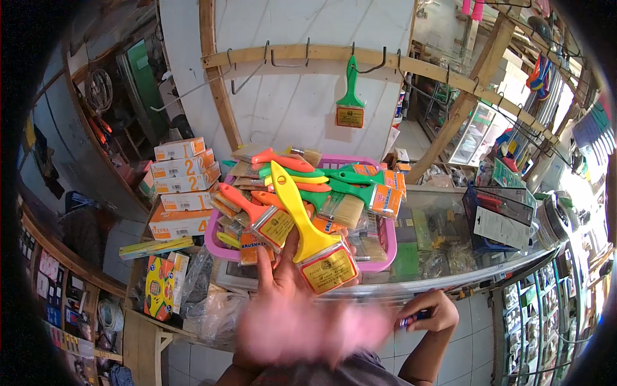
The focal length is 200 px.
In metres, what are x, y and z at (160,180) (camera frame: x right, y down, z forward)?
(-0.558, -0.058, 0.526)

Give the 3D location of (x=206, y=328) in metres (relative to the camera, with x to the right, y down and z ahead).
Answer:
(-0.307, 0.357, 0.386)

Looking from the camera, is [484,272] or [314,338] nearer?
[314,338]

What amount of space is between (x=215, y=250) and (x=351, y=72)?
491 mm

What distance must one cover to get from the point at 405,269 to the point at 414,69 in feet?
2.08

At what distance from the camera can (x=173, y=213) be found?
0.55 meters

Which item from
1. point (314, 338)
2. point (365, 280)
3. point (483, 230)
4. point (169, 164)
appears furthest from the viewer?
point (365, 280)

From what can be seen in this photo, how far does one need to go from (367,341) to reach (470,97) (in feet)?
2.08

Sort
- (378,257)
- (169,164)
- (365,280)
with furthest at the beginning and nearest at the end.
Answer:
(365,280)
(169,164)
(378,257)

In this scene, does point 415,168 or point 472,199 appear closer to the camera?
point 472,199

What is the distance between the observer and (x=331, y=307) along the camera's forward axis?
23.4 cm

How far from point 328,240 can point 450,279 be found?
460 millimetres

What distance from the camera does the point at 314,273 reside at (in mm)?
256

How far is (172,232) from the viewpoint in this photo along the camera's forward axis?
0.51 m

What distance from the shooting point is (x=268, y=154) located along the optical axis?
1.369ft

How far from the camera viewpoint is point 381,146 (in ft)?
2.01

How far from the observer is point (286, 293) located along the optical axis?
0.25 metres

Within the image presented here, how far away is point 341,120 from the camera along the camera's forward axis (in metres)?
0.49

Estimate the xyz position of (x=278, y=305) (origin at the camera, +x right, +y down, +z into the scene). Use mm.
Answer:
(-52, 137, 220)

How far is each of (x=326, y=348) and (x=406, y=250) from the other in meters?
0.55

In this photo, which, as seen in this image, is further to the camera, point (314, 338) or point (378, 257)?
point (378, 257)

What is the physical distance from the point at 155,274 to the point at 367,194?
2.111 ft

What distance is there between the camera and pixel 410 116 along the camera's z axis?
2.96 meters
